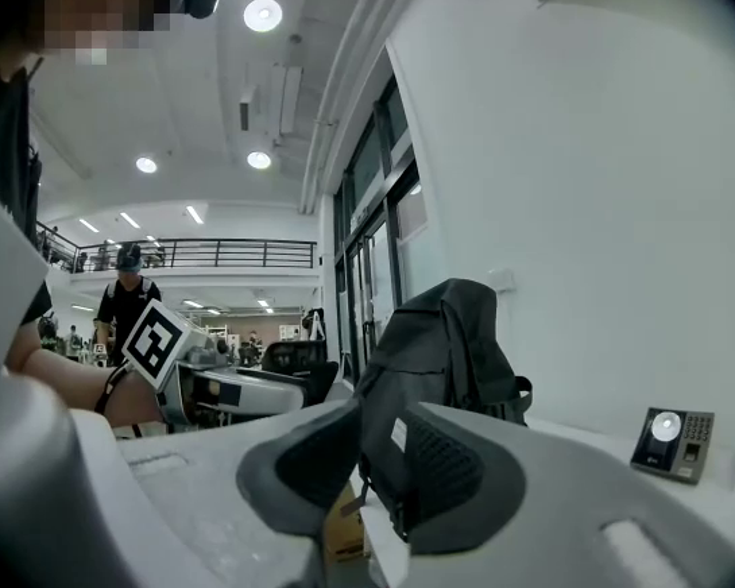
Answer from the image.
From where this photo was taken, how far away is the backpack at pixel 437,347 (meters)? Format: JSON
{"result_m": 0.277}
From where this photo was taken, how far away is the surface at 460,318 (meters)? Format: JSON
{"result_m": 0.230}
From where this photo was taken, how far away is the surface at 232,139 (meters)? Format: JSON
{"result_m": 3.634}
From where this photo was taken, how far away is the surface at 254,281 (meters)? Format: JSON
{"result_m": 4.928}
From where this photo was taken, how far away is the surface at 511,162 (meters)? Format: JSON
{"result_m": 0.652}
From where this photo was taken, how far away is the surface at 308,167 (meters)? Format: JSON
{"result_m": 4.235}
